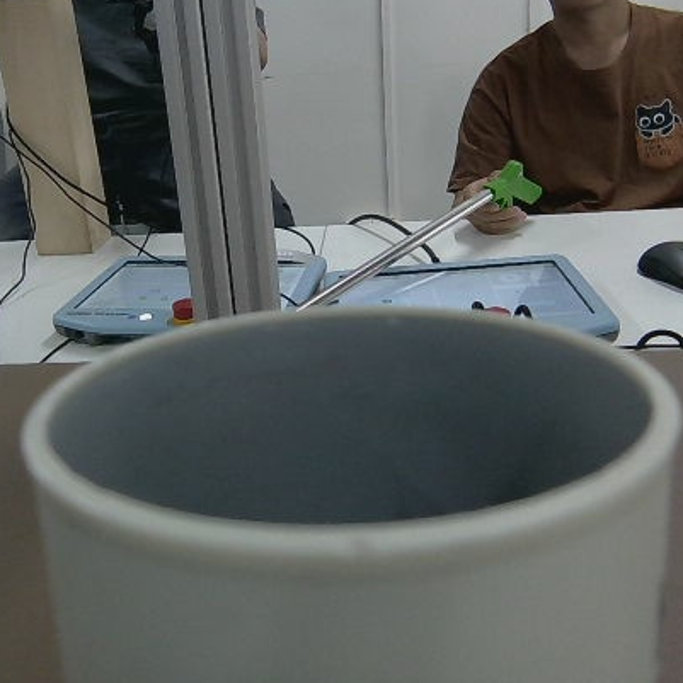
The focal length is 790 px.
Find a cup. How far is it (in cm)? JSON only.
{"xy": [329, 496], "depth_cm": 14.4}
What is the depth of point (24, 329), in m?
0.982
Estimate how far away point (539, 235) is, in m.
1.148
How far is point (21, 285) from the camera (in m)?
1.136
